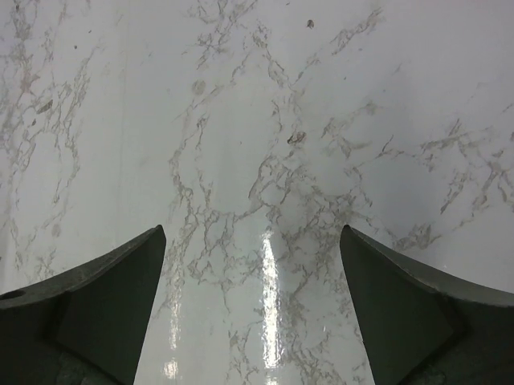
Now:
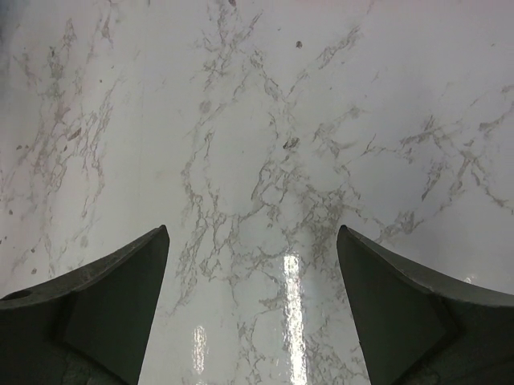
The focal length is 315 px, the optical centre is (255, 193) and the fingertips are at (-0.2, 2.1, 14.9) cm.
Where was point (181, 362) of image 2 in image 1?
[165, 369]
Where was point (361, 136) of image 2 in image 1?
[376, 136]
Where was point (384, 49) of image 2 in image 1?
[408, 38]
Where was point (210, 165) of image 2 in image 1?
[202, 155]
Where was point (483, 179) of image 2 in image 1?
[510, 195]
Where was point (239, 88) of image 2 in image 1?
[239, 69]
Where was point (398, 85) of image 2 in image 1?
[422, 81]
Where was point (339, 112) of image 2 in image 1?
[353, 106]
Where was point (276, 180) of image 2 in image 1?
[278, 178]
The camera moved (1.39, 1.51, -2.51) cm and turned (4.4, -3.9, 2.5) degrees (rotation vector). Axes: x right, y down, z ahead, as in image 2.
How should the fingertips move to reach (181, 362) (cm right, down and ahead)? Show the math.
Match in image 1: (165, 369)
Lens distortion: small
With the camera's turn undone = (165, 369) rotated by (-4.4, 3.9, -2.5) degrees = (193, 402)
Disparity in y = 402 - 362 = 40 px
Pixels from centre = 402 - 193 = 209 px
Depth = (focal length · move down - pixels from centre · move ahead) / disparity = (315 · 1.51 - 209 · (-2.51)) / 40 = (475.65 - (-524.59)) / 40 = 1000.24 / 40 = 25.0 cm
Right of the camera ≈ -5.9 cm
Down from the camera ≈ 13.6 cm
Offset = (right, down, depth) - fingertips = (-5.9, 13.6, 25.0) - (-0.2, 2.1, 14.9) = (-5.7, 11.5, 10.1) cm
Would the fingertips close on that exact spot? no
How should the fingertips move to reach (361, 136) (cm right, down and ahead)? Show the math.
Match in image 1: (376, 136)
Lens distortion: small
With the camera's turn undone = (376, 136) rotated by (-4.4, 3.9, -2.5) degrees = (398, 154)
Disparity in x = 398 - 361 = 37 px
Pixels from centre = 398 - 255 = 143 px
Depth = (focal length · move right - pixels from centre · move ahead) / disparity = (315 · 1.39 - 143 · (-2.51)) / 37 = (437.85 - (-358.93)) / 37 = 796.78 / 37 = 21.5 cm
Right of the camera = (x - centre x) · depth / focal length = (361 - 255) · 21.5 / 315 = 7.2 cm
Down from the camera = (y - centre y) · depth / focal length = (136 - 193) · 21.5 / 315 = -3.9 cm
Offset = (right, down, depth) - fingertips = (7.2, -3.9, 21.5) - (-0.2, 2.1, 14.9) = (7.4, -6.0, 6.6) cm
Would the fingertips close on that exact spot? no
